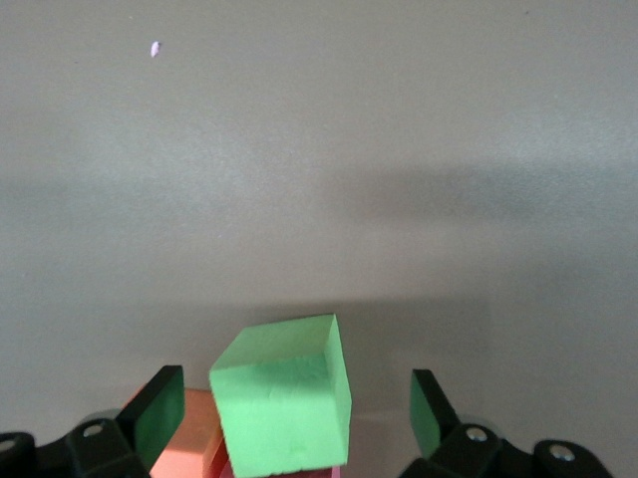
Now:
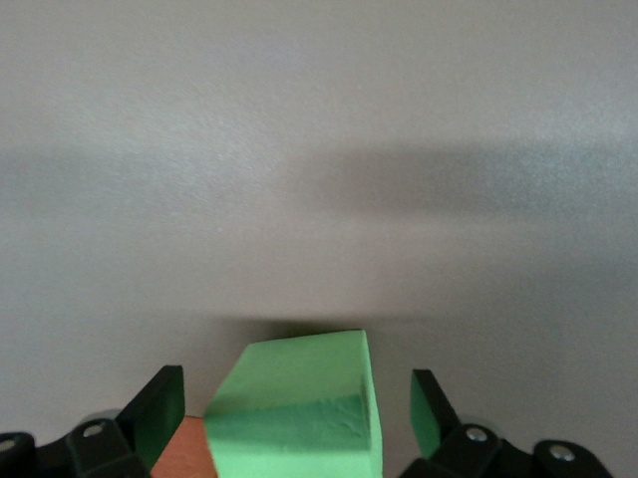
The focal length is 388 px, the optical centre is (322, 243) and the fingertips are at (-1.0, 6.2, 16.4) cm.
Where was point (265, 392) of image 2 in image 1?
[256, 357]
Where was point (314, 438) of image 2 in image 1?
[291, 387]
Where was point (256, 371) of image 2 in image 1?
[248, 345]
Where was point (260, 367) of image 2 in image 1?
[252, 343]
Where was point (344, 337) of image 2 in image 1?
[319, 319]
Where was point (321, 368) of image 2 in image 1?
[299, 340]
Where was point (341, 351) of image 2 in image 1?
[315, 328]
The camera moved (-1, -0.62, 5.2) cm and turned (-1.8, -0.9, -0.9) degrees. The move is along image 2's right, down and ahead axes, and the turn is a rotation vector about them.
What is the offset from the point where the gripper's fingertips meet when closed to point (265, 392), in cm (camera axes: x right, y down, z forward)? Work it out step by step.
Match in image 1: (256, 357)
Lens distortion: small
Corrected for the turn = (256, 357) rotated by (1.8, 0.9, 0.9) degrees = (261, 343)
Shift in y = 343 - 392 = -49 px
Pixels from centre = 343 - 243 = 100 px
Depth = (focal length * move down - pixels from centre * move ahead) / shift = (388 * (-0.62) - 100 * 5.2) / (-49) = (-240.56 - 520) / (-49) = -760.56 / (-49) = 15.5 cm
Right of the camera = (x - centre x) * depth / focal length = (265 - 322) * 15.5 / 388 = -2.3 cm
Down from the camera = (y - centre y) * depth / focal length = (392 - 243) * 15.5 / 388 = 6.0 cm
Offset = (right, down, depth) - fingertips = (-2.3, 6.0, 15.5) - (-1.0, 6.2, 16.4) = (-1.3, -0.2, -0.9) cm
Would the fingertips close on that exact spot? yes
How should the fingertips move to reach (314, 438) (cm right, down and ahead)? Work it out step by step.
Match in image 1: (291, 387)
Lens distortion: small
Corrected for the turn = (291, 387) rotated by (1.8, 0.9, 0.9) degrees = (295, 373)
Shift in y = 373 - 438 = -65 px
Pixels from centre = 373 - 243 = 130 px
Depth = (focal length * move down - pixels from centre * move ahead) / shift = (388 * (-0.62) - 130 * 5.2) / (-65) = (-240.56 - 676) / (-65) = -916.56 / (-65) = 14.1 cm
Right of the camera = (x - centre x) * depth / focal length = (314 - 322) * 14.1 / 388 = -0.3 cm
Down from the camera = (y - centre y) * depth / focal length = (438 - 243) * 14.1 / 388 = 7.1 cm
Offset = (right, down, depth) - fingertips = (-0.3, 7.1, 14.1) - (-1.0, 6.2, 16.4) = (0.7, 0.9, -2.3) cm
Would the fingertips close on that exact spot? yes
